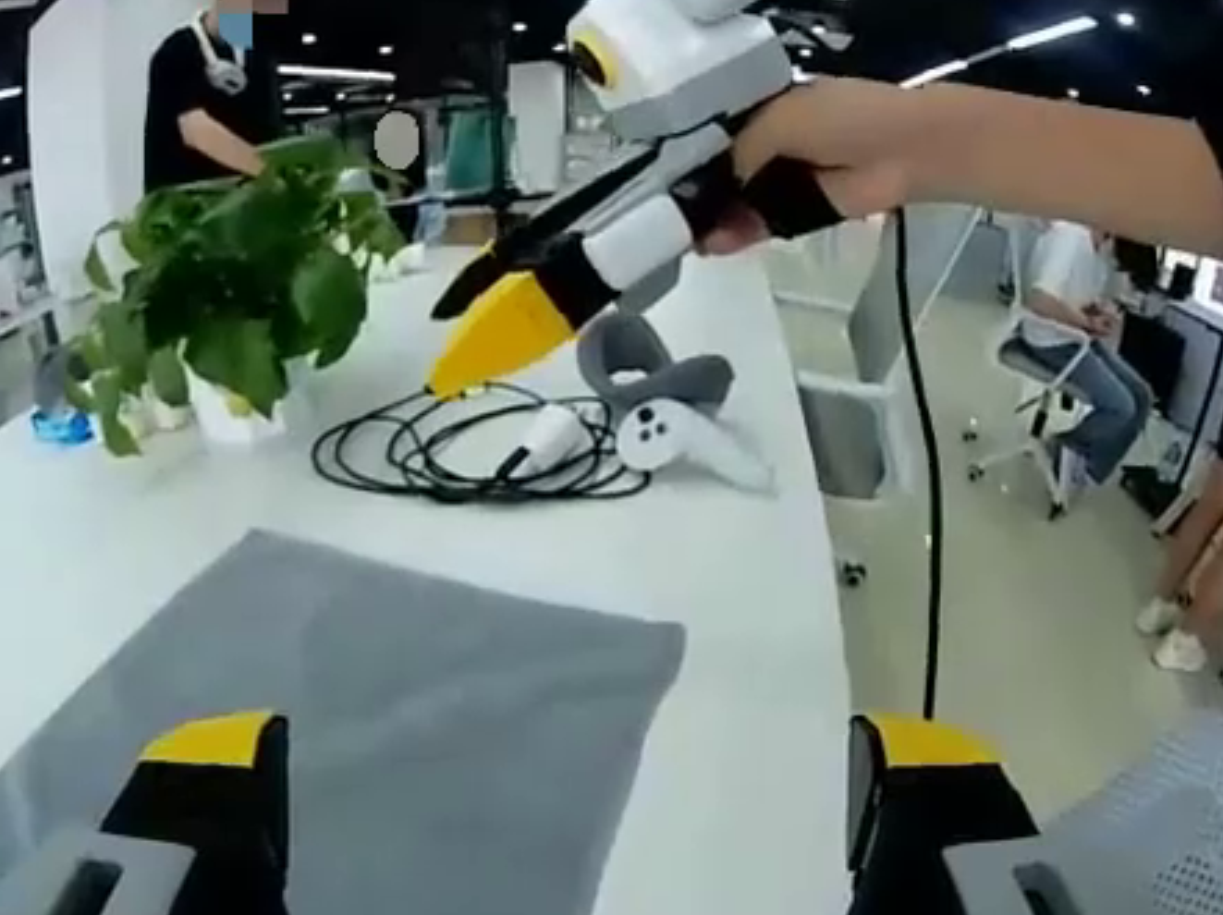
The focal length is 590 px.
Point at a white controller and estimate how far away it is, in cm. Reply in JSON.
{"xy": [664, 431], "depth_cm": 48.3}
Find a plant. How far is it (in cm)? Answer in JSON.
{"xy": [245, 281], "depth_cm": 41.9}
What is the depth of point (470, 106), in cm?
154.2
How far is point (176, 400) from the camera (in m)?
0.423
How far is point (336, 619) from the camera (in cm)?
33.6
